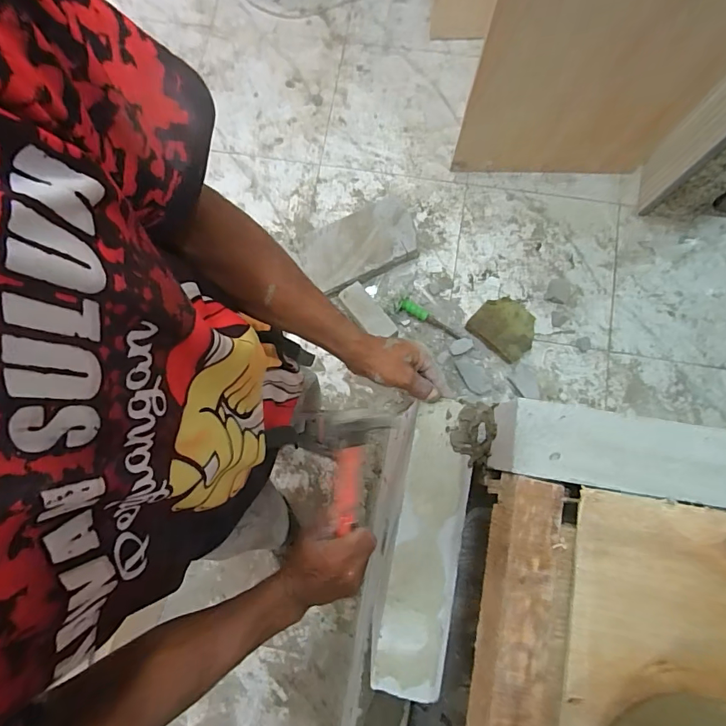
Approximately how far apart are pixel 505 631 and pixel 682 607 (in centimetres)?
15.6

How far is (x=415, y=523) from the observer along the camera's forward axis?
50.9 cm

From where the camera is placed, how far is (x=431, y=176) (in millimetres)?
1460

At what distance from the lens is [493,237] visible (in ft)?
4.63

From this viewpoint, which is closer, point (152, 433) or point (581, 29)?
point (152, 433)

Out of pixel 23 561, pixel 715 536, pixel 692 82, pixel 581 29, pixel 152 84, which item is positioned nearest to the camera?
pixel 23 561

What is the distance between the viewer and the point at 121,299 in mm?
211

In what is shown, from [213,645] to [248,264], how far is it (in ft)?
1.18

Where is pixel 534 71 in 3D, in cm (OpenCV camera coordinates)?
(40.4, -68.7, 105.0)

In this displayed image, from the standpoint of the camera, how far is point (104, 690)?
357 millimetres

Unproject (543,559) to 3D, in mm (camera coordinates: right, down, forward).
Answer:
(164, 180, 402)

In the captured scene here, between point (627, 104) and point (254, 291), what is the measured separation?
1213 mm

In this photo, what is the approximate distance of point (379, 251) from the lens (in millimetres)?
1321

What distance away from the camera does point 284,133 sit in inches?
58.37

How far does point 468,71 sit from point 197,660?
1.79 meters

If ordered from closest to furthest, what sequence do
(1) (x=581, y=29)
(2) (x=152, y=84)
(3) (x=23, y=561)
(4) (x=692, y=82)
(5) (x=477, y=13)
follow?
(3) (x=23, y=561)
(2) (x=152, y=84)
(1) (x=581, y=29)
(4) (x=692, y=82)
(5) (x=477, y=13)

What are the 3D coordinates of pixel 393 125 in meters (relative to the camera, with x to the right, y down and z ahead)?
(0.100, -0.799, 1.489)

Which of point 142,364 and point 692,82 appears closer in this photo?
point 142,364

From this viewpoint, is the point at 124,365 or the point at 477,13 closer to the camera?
the point at 124,365

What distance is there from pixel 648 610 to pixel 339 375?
1040 mm

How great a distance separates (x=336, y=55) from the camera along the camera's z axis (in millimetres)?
1547

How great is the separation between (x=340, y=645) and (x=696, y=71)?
1664 millimetres

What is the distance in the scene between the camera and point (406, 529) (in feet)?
1.67
